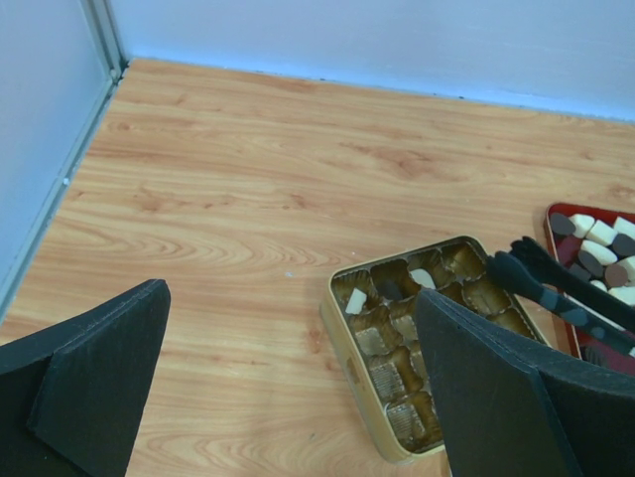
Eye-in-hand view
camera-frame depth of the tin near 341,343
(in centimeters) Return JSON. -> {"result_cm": 42.2}
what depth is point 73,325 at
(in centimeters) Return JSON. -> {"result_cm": 9.6}
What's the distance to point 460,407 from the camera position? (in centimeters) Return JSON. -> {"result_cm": 10.9}
